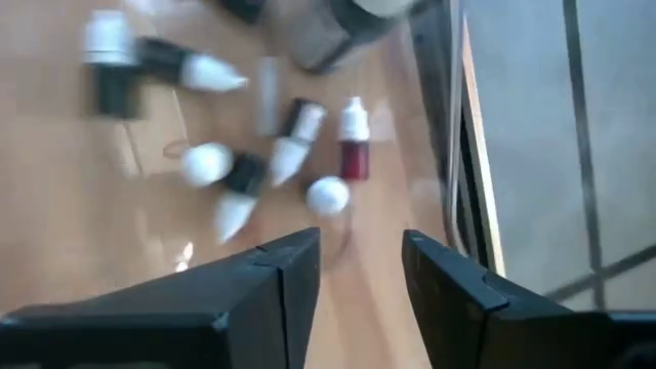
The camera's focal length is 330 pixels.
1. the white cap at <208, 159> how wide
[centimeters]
1.8 centimetres
